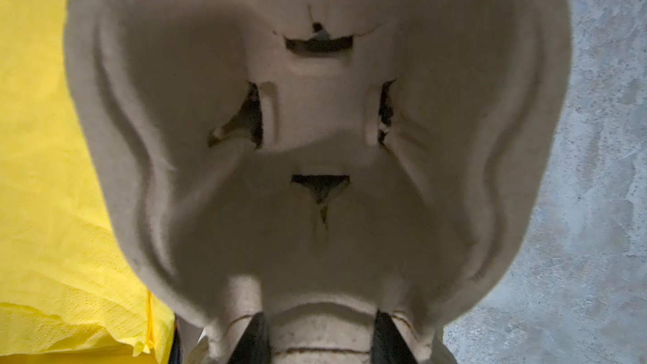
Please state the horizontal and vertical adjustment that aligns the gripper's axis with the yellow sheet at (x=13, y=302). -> 15.7 centimetres to the left, 4.5 centimetres down
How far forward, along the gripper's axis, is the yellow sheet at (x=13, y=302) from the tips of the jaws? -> around 4.5 centimetres
